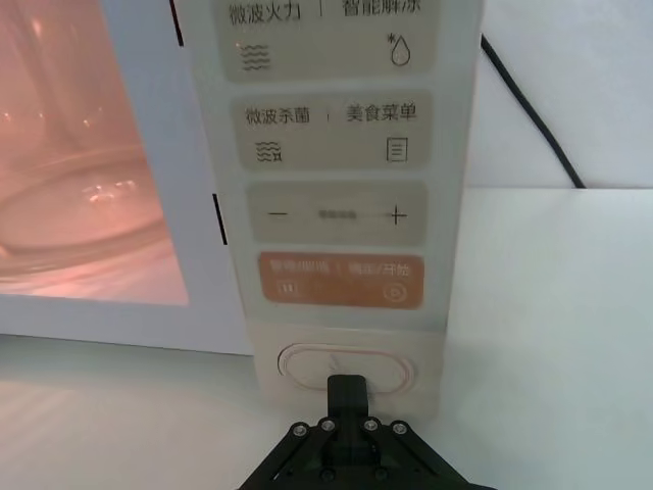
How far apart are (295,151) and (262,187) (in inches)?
0.68

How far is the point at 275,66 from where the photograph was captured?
11.3 cm

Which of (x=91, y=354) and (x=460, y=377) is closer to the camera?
(x=460, y=377)

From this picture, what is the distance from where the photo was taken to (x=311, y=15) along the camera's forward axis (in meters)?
0.105

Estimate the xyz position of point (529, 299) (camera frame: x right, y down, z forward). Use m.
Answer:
(0.139, 0.035, 0.273)

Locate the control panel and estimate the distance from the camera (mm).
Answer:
[337, 152], 123 mm

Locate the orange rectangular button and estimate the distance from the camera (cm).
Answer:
[341, 281], 14.9 cm

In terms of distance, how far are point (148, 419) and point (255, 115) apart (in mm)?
173

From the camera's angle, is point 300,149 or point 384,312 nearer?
point 300,149

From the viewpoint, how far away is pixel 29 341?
26.6cm

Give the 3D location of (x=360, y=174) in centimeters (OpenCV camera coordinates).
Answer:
(1.1, -2.3, 12.6)

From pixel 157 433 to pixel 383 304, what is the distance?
13.9 cm

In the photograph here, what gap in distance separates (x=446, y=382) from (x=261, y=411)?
10.1cm

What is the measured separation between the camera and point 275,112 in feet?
0.394

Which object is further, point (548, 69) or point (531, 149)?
point (531, 149)

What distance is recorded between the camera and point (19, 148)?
0.404 m

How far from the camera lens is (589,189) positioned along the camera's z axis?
0.412 metres

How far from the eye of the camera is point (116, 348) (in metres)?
0.255

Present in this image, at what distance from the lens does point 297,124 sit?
0.397 feet
